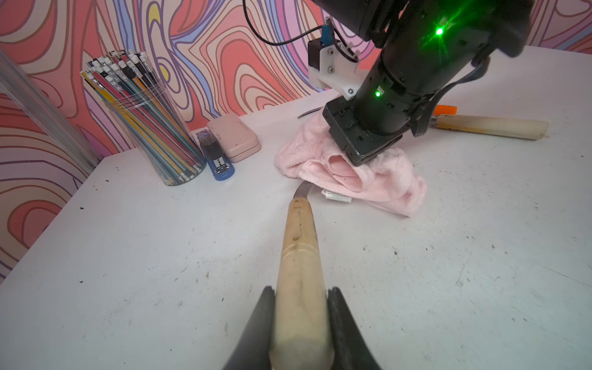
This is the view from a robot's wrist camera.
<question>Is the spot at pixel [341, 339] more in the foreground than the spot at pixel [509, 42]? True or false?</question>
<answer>True</answer>
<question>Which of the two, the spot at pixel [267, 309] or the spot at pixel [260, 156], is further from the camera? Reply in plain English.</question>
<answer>The spot at pixel [260, 156] is deeper.</answer>
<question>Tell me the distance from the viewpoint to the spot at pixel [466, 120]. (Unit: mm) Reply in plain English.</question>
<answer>324 millimetres from the camera.</answer>
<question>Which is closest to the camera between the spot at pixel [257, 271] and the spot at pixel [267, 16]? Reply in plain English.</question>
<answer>The spot at pixel [257, 271].</answer>
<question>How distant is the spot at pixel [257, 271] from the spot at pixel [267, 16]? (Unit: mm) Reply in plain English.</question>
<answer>The distance is about 517 millimetres.</answer>
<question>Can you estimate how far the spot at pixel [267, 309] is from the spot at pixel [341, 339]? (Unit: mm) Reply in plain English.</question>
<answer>Best guess: 26 millimetres.</answer>
